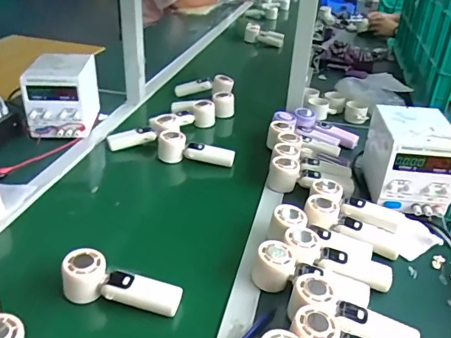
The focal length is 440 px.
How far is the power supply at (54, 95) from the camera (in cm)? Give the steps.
Opposite edges: (59, 53), (59, 137)
Physical size ≈ 19.8 cm
Apparent size = 137 - 53 = 84 px
Distance = focal length · physical size / apparent size = 440 · 19.8 / 84 = 103.7 cm
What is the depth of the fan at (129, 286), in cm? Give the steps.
Opposite edges: (61, 272), (183, 290)
Physical size ≈ 17.1 cm
Apparent size = √((183 - 61)² + (290 - 272)²) = 123 px
Distance = focal length · physical size / apparent size = 440 · 17.1 / 123 = 61.2 cm
